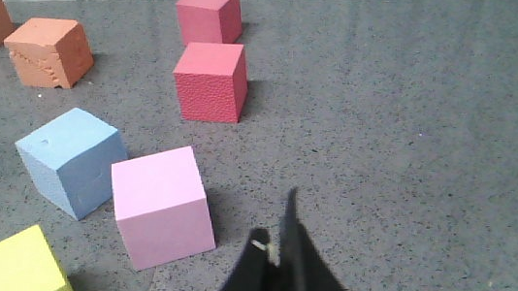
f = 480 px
Is the blue block located at [69, 155] located left or right of the gripper in the camera view?
A) left B) right
A)
Is rightward gripper motion going to take it toward the pink cube located at [159, 196]?
A) No B) Yes
A)
